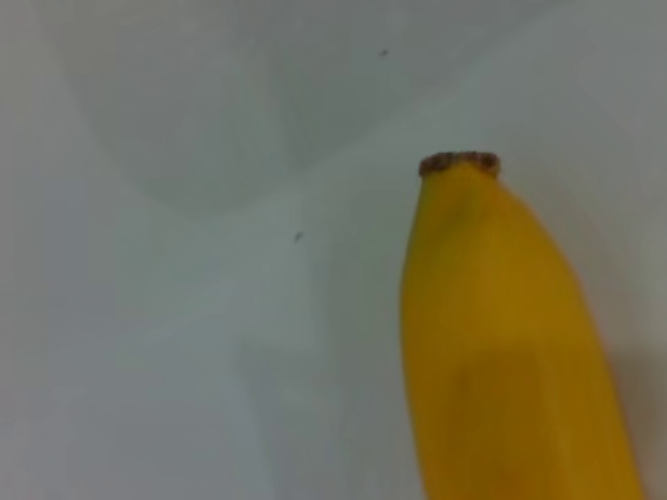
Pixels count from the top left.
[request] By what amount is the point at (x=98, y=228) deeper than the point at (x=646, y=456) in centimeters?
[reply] 5.5 centimetres
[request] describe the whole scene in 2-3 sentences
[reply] A yellow banana lies on a pale grey-white surface, with its dark brown end in view and the rest running off the bottom of the frame. The surface has soft shadows and two small dark specks. The image is dim and a bit blurry, and no gripper fingers are visible.
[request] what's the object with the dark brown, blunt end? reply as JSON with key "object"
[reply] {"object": "banana"}
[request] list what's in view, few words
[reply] banana, pale grey-white surface, two small dark specks
